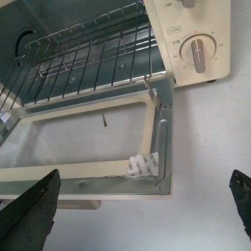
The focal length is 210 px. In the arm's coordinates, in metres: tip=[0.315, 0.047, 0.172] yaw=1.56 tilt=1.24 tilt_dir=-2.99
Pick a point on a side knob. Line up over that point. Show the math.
Side knob: pixel (197, 52)
Where the gripper would land: (190, 234)
Offset right in the image ~ 0.050 m
Offset up in the image ~ 0.146 m
Image right, in the arm's axes = (cos(yaw), sin(yaw)) = (cos(1.56), sin(1.56)) = (0.011, 1.000)
Image up, in the arm's axes = (-sin(yaw), cos(yaw)) = (-1.000, 0.011)
Move = offset right * image right + offset up * image up = 0.050 * (0.011, 1.000) + 0.146 * (-1.000, 0.011) = (-0.145, 0.052) m
Target = tip + move = (0.315, 0.047) + (-0.145, 0.052) = (0.170, 0.099) m
Distance to move = sqrt((-0.145)**2 + 0.052**2) = 0.154 m
Lined up already (within 0.02 m)? 0.154 >= 0.02, so no
